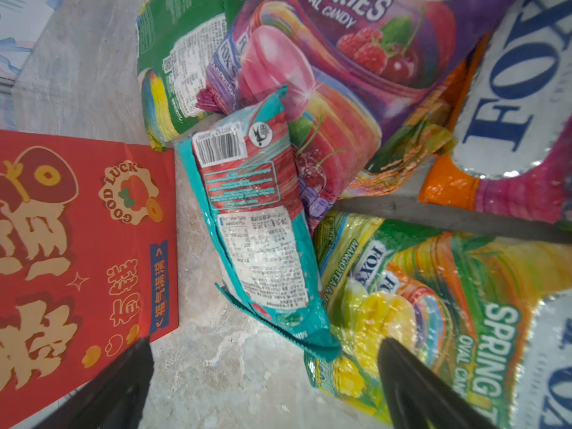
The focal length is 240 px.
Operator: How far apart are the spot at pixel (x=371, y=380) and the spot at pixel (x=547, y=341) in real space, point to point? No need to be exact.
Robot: Around 0.08 m, point to point.
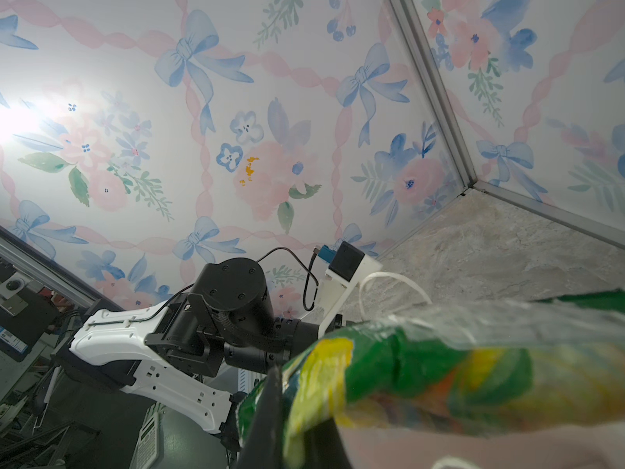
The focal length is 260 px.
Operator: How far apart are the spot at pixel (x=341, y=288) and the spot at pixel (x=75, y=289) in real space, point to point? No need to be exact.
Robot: Around 0.76 m, point to point.
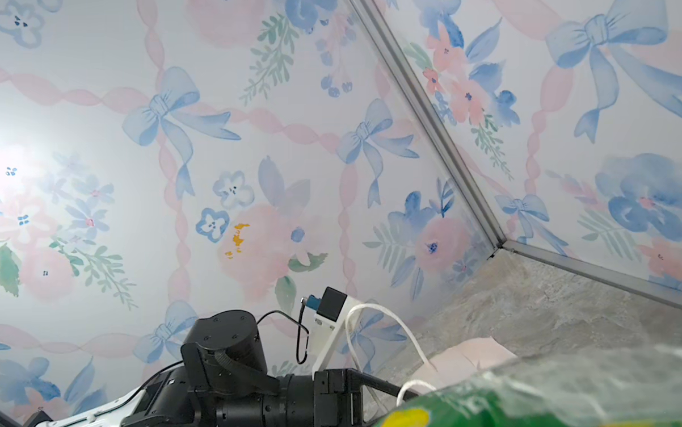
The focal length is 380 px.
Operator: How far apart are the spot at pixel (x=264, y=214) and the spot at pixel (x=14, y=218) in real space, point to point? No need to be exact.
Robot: Around 0.41 m, point to point.
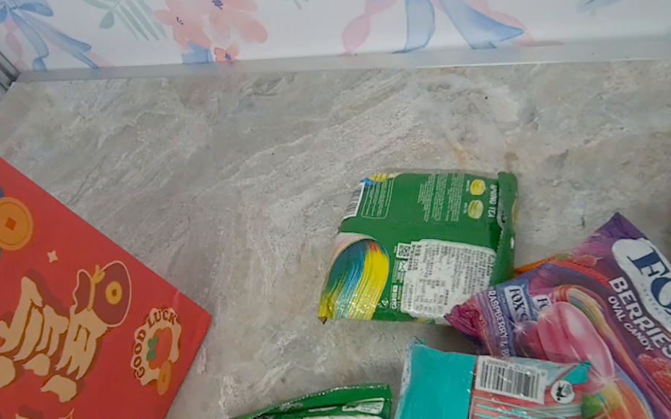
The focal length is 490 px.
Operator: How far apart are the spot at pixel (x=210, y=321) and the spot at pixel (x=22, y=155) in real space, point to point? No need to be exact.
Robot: Around 0.42 m, point to point.
